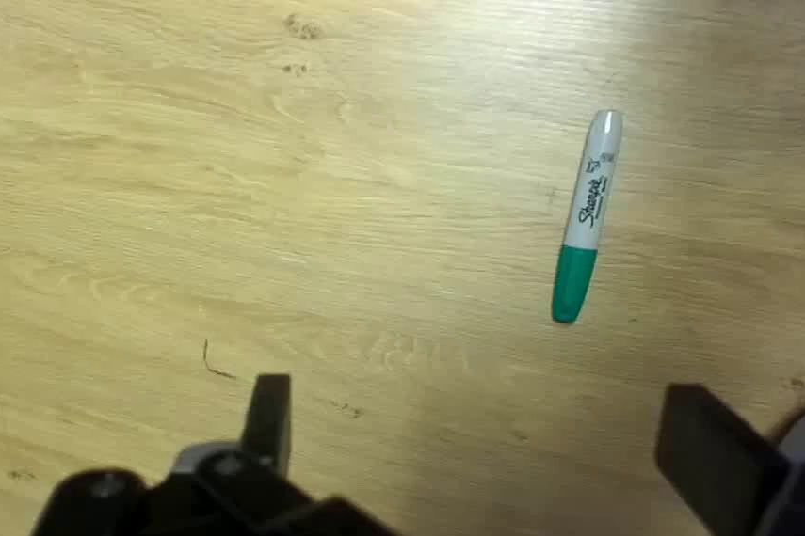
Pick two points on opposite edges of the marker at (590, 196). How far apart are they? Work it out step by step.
Physical size ≈ 14.0 cm
Edge pixels: (563, 323), (610, 110)
Size in the image = sqrt((610 - 563)^2 + (323 - 110)^2) = 218 px
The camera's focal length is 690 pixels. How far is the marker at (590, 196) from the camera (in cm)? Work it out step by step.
Distance = focal length * physical size / size in the image = 690 * 14.0 / 218 = 44.3 cm
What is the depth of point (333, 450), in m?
0.558
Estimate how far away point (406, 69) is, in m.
0.455
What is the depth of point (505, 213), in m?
0.469
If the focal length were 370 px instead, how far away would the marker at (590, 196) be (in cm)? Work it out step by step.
Distance = focal length * physical size / size in the image = 370 * 14.0 / 218 = 23.8 cm
